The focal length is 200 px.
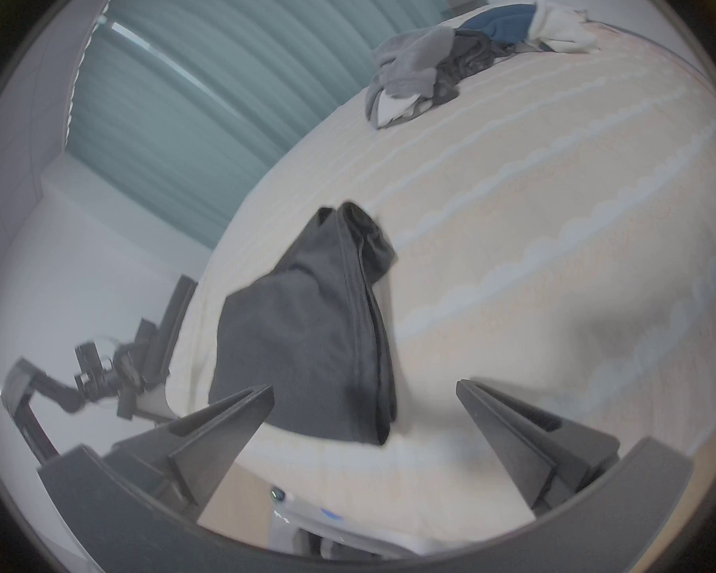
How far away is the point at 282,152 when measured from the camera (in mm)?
1410

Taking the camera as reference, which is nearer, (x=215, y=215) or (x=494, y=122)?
(x=494, y=122)

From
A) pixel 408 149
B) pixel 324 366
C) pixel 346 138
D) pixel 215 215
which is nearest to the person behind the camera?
pixel 324 366

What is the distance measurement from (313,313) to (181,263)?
2.67 meters

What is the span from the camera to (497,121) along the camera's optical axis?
0.509 feet

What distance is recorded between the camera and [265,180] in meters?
1.06

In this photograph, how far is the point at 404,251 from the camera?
0.16 metres

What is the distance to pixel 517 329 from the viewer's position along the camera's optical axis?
8.8cm

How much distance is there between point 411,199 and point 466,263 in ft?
0.32

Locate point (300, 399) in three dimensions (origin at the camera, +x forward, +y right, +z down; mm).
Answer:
(136, -42, 83)

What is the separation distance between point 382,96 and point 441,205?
12.07 inches

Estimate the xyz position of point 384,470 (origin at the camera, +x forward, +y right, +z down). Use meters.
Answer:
(0.095, 0.015, 0.107)

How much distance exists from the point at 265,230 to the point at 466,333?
49.0 centimetres

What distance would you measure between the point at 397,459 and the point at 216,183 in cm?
226.7

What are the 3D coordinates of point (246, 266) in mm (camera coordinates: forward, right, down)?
(438, -260, -46)

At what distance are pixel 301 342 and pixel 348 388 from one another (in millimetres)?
56

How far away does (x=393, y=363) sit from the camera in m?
0.12

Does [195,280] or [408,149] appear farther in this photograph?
[195,280]

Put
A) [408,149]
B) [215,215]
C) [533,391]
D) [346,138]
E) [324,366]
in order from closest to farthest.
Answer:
[533,391], [324,366], [408,149], [346,138], [215,215]

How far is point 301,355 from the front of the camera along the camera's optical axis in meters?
0.15

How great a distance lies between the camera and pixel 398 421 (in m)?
0.10

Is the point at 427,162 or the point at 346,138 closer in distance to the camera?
the point at 427,162

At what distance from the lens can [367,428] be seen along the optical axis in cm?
10.6
